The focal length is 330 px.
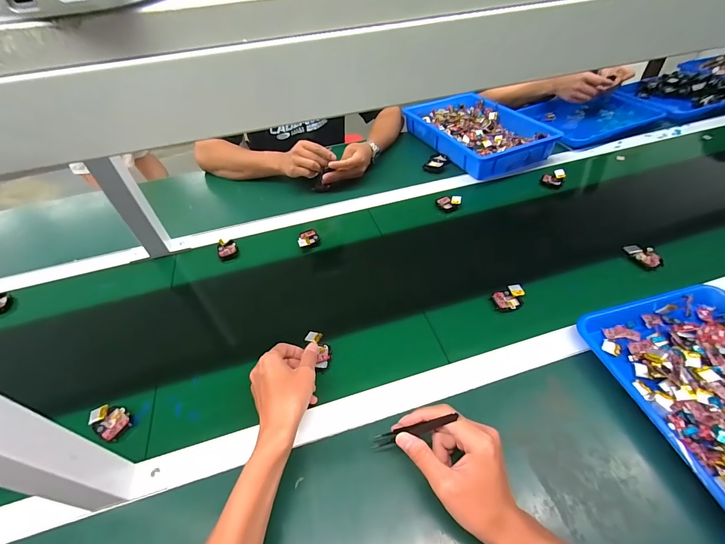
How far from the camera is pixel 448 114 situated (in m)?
0.958

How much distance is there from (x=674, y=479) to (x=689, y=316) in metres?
0.249

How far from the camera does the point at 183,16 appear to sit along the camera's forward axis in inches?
6.00

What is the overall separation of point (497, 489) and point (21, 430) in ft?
1.369

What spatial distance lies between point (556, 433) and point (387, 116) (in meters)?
0.787

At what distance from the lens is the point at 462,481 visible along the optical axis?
30.9cm

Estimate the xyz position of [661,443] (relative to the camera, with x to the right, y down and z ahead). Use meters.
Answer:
(0.331, 0.190, 0.370)

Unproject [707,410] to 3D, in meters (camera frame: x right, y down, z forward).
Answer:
(0.406, 0.162, 0.393)

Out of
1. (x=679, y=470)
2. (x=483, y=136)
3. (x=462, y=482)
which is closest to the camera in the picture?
(x=462, y=482)

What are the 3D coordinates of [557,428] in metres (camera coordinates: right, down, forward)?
(0.238, 0.192, 0.409)

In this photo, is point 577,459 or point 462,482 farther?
point 577,459

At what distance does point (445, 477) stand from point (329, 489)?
0.140 m

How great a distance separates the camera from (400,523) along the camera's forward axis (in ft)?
1.159

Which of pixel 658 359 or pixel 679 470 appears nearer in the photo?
pixel 679 470

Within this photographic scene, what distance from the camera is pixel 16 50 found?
14.2 centimetres

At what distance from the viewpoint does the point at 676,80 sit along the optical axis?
102.2 centimetres

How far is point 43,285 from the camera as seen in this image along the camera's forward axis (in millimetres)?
637

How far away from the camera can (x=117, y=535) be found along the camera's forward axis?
341 millimetres

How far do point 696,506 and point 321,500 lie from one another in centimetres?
38.6

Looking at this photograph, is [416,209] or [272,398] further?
[416,209]

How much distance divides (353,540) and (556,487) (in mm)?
225

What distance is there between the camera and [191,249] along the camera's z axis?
2.214 feet

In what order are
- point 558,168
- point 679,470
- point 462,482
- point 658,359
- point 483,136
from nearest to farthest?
1. point 462,482
2. point 679,470
3. point 658,359
4. point 558,168
5. point 483,136
